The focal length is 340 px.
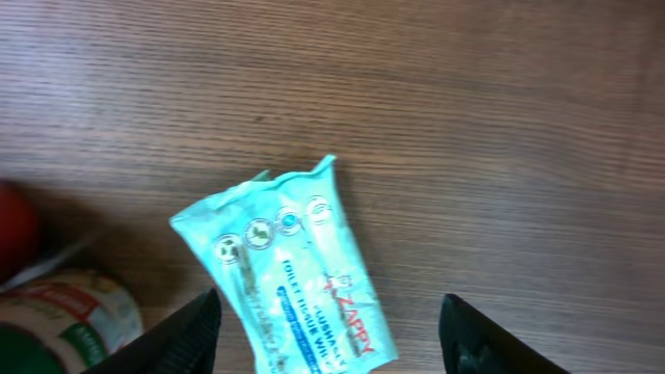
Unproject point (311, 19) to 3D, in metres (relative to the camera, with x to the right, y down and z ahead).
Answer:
(-0.010, -0.090, 0.182)

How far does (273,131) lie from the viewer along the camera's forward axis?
18.4 cm

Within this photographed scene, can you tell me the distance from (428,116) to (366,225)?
0.235ft

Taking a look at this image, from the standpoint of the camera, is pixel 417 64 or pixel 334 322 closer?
pixel 334 322

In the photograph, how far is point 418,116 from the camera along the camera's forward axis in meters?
0.191

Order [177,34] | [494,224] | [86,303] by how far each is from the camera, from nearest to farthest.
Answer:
[86,303] < [177,34] < [494,224]

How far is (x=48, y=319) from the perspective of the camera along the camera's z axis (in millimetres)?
130

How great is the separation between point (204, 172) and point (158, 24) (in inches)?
3.17

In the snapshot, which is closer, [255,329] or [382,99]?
[255,329]

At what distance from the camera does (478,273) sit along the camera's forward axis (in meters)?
0.202

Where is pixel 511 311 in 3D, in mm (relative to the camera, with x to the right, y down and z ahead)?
(112, 77, 206)

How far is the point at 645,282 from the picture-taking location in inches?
8.38

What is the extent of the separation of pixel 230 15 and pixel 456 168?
0.151m

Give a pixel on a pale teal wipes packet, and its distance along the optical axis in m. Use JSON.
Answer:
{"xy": [286, 264], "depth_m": 0.161}

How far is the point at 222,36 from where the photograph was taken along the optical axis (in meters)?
0.178

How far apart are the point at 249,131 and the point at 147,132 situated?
5.4 centimetres

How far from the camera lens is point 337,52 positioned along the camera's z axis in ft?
0.604

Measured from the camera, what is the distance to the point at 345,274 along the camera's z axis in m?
0.170
